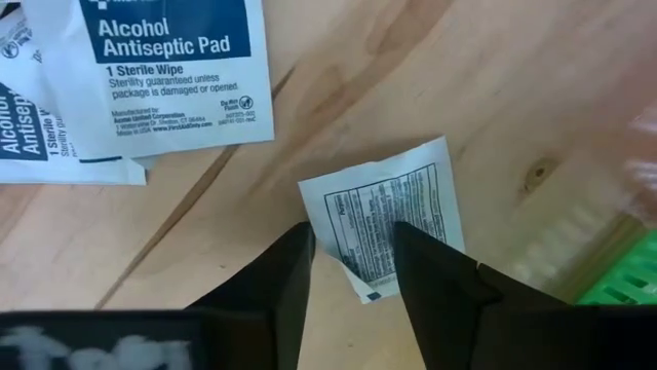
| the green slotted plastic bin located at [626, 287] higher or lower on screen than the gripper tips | lower |
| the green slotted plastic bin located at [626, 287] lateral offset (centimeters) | right: 11 |
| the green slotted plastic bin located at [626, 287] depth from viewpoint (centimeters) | 13 |
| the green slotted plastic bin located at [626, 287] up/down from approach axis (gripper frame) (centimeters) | down: 3 |
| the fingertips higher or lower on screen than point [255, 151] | lower |
